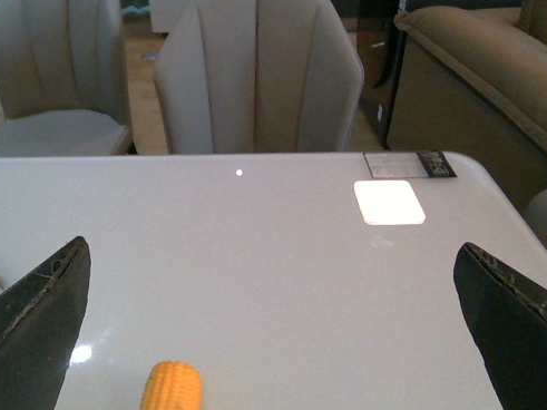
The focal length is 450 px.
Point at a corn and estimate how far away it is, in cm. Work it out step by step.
Position in the image: (174, 388)
Edge pixels: (145, 389), (201, 389)
Span in pixels = 201 − 145 = 56 px
Actual span ≈ 4.8 cm
Depth = focal length × actual span ÷ span in pixels = 450 × 4.8 ÷ 56 = 38.6 cm
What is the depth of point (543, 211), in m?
0.643
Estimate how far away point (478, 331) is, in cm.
9.1
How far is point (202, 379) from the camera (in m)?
0.435
